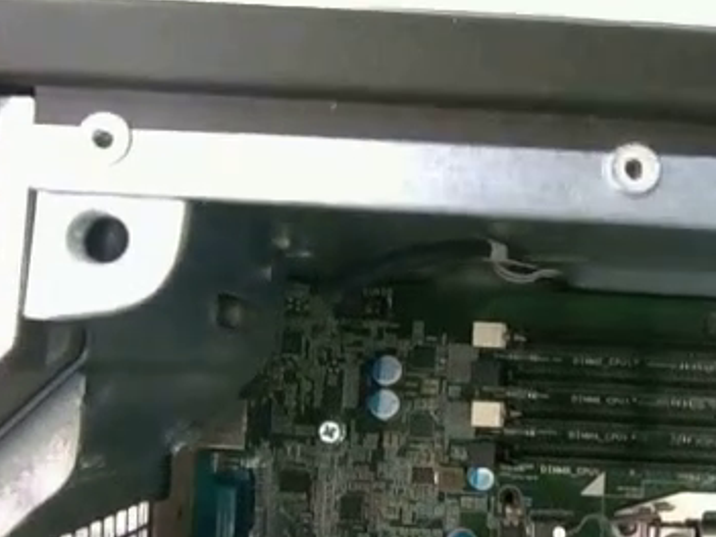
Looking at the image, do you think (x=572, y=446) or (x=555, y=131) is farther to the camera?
(x=572, y=446)

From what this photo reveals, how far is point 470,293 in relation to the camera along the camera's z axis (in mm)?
221

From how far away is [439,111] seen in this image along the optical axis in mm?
77

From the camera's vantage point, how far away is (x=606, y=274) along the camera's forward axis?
0.207 metres

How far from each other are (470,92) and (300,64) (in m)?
0.016

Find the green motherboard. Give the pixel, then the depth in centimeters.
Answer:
(396, 529), 21.7 centimeters

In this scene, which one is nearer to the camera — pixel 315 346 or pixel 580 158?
pixel 580 158

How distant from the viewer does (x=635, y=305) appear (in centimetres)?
21.5

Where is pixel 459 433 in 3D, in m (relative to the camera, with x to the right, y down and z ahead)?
(0.028, 0.045, 0.217)

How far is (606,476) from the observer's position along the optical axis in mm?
212

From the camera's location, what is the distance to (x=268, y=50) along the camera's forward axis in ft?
0.257

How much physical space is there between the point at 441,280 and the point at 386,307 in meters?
0.018

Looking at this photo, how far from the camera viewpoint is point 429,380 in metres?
0.221

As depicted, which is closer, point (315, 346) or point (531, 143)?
point (531, 143)

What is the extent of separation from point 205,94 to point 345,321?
150 mm

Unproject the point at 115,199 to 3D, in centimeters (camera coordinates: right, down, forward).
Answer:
(-2.3, -0.6, 8.1)

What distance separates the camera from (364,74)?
7.7 cm
